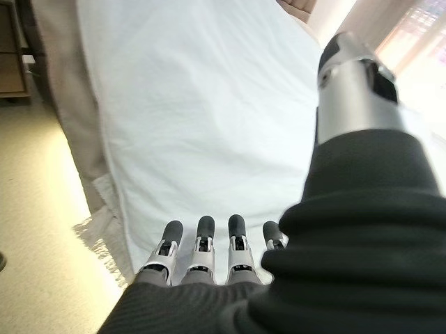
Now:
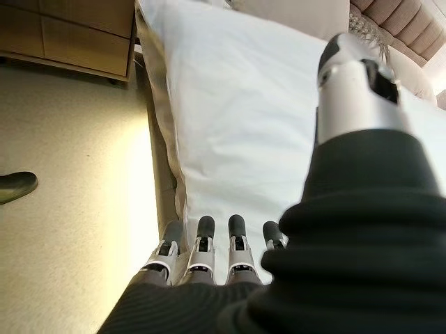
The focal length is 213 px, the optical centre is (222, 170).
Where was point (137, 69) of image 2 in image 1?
[36, 81]
